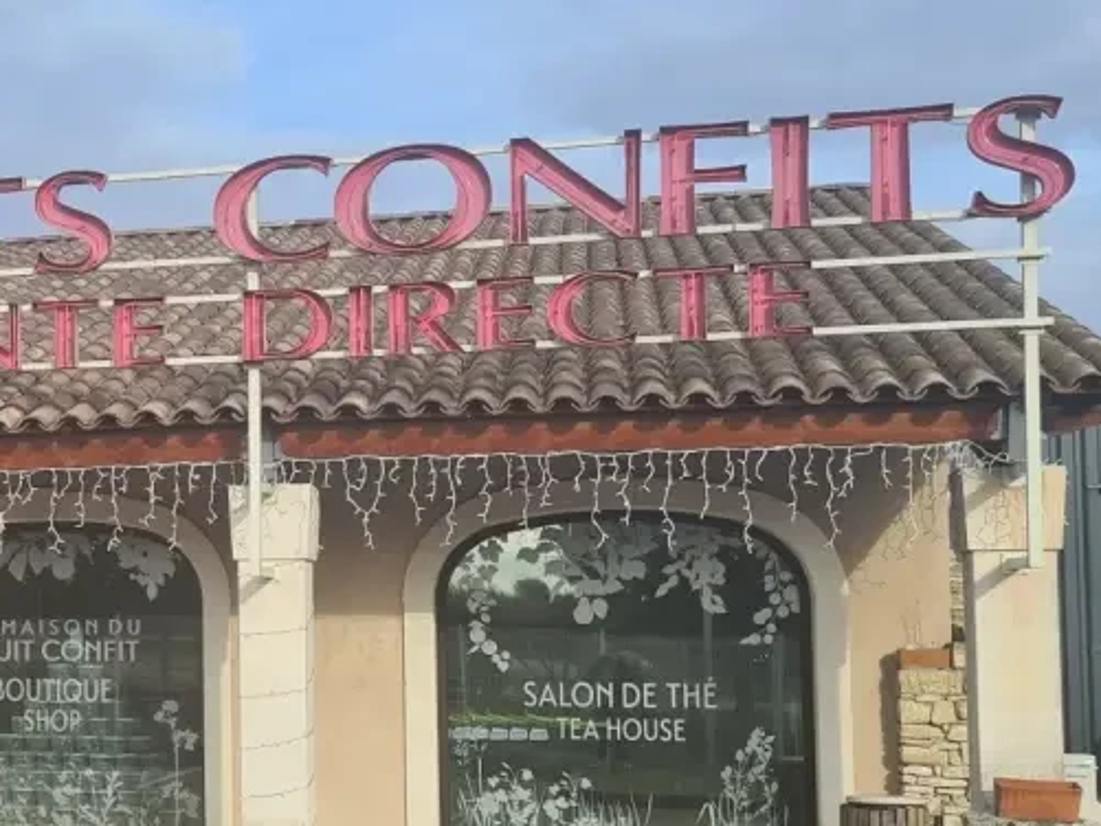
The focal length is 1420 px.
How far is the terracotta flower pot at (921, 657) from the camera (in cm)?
1047.3
